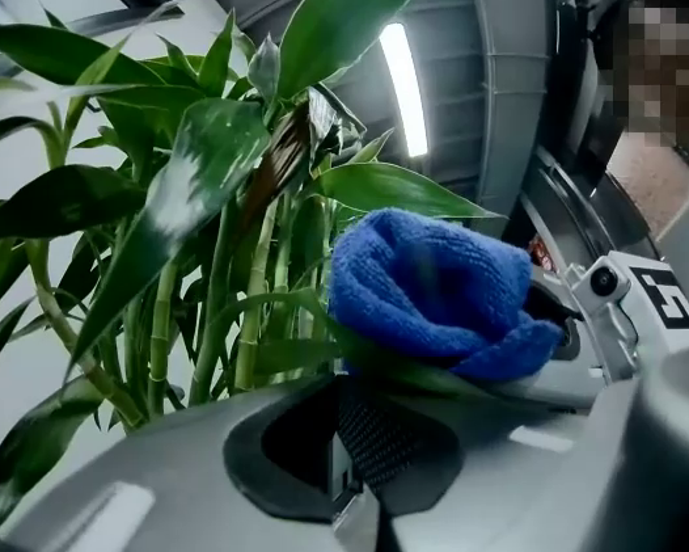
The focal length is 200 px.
From this vantage point, how far off is the spot at pixel 366,104?

1525 mm

Tell me the distance from the camera to the spot at pixel 408,122.

1433 mm

Camera-to-spot at pixel 383,169 range?

195 mm

Between the spot at pixel 366,104 and the spot at pixel 262,199, how far is it?

2112 mm

What is the distance between the spot at pixel 305,135 and the spot at pixel 381,206, measured point to point?

108 mm

Please determine whether the spot at pixel 446,138 is closer to the camera than the spot at pixel 381,206. Return a boolean.

false

At what distance from the camera does the spot at pixel 305,135 appear?

143 mm

How far away does the spot at pixel 262,199 sit from the point where this was shot?

132 mm

